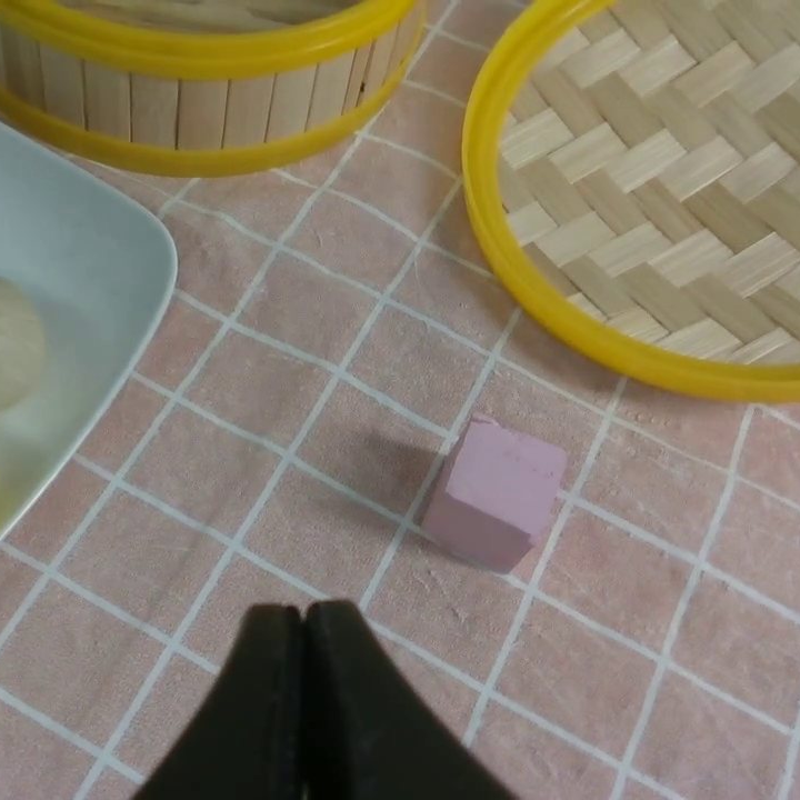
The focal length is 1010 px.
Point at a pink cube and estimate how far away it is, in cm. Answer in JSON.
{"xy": [499, 479], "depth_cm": 32.8}
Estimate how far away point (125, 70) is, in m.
0.376
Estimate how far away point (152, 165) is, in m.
0.413
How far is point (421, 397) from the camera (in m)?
0.379
